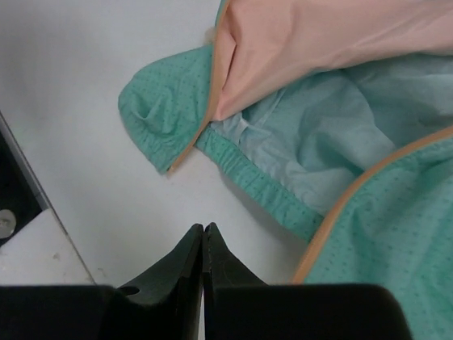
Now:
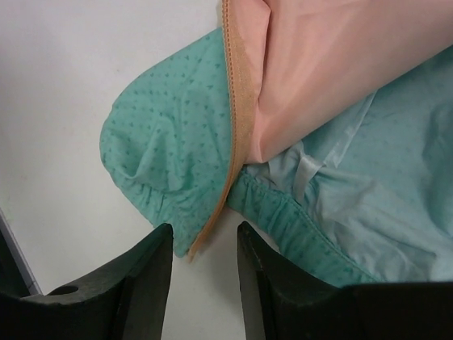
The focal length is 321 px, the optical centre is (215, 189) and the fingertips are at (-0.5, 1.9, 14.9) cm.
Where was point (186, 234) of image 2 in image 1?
[168, 160]
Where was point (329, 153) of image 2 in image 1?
[255, 123]
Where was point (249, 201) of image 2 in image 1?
[209, 143]
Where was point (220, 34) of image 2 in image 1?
[208, 50]
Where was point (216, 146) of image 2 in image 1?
[196, 110]
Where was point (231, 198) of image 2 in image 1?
[198, 141]
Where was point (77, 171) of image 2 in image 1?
[91, 116]
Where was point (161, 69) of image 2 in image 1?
[168, 61]
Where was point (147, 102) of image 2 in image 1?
[156, 79]
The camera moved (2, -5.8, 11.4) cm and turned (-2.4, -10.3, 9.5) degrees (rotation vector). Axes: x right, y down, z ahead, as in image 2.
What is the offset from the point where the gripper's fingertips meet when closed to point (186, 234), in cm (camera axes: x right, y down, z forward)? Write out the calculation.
In image 1: (168, 160)
Lens distortion: small
With the camera's turn undone = (168, 160) rotated by (2.4, 10.3, -9.5) degrees = (220, 150)
Parallax in y = 150 − 234 = -84 px
Pixels from centre = 150 − 189 = -39 px
Depth = (focal length × move down − pixels from centre × move ahead) / parallax = (321 × (-5.8) − (-39) × 11.4) / (-84) = (-1861.8 − (-444.6)) / (-84) = -1417.2 / (-84) = 16.9 cm
Right of the camera = (x − centre x) × depth / focal length = (186 − 215) × 16.9 / 321 = -1.5 cm
Down from the camera = (y − centre y) × depth / focal length = (234 − 189) × 16.9 / 321 = 2.4 cm
From the fingertips = (right, down, depth) − fingertips = (-1.5, 2.4, 16.9) − (-0.5, 1.9, 14.9) = (-1.0, 0.5, 2.0) cm
Between the fingers? no
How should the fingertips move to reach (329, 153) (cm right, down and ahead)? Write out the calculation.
In image 1: (255, 123)
Lens distortion: small
With the camera's turn undone = (255, 123) rotated by (2.4, 10.3, -9.5) degrees = (303, 95)
Parallax in y = 95 − 153 = -58 px
Pixels from centre = 95 − 189 = -94 px
Depth = (focal length × move down − pixels from centre × move ahead) / parallax = (321 × (-5.8) − (-94) × 11.4) / (-58) = (-1861.8 − (-1071.6)) / (-58) = -790.2 / (-58) = 13.6 cm
Right of the camera = (x − centre x) × depth / focal length = (329 − 215) × 13.6 / 321 = 4.8 cm
Down from the camera = (y − centre y) × depth / focal length = (153 − 189) × 13.6 / 321 = -1.5 cm
From the fingertips = (right, down, depth) − fingertips = (4.8, -1.5, 13.6) − (-0.5, 1.9, 14.9) = (5.3, -3.4, -1.3) cm
Between the fingers? no
